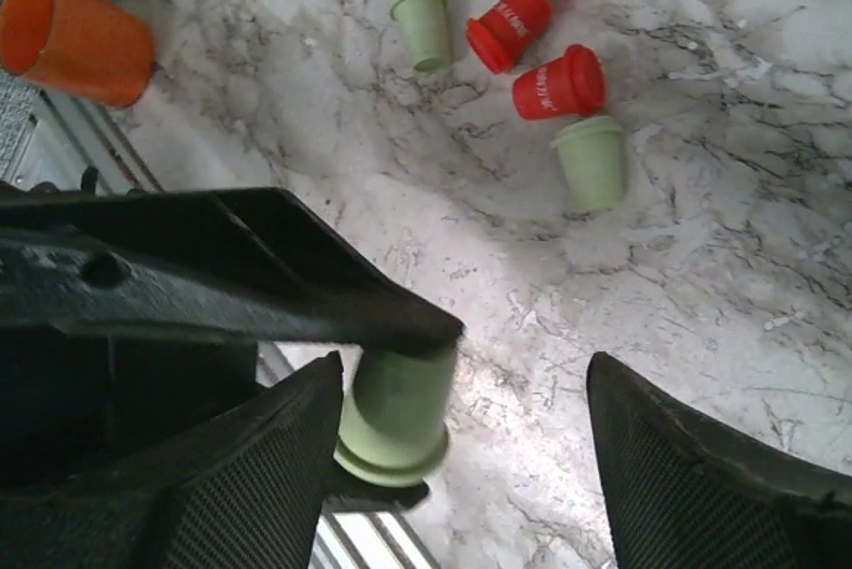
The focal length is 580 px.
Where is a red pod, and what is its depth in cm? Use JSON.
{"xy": [507, 30], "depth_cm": 31.1}
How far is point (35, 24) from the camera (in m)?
0.47
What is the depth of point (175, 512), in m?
0.07
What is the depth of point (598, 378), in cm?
13.7
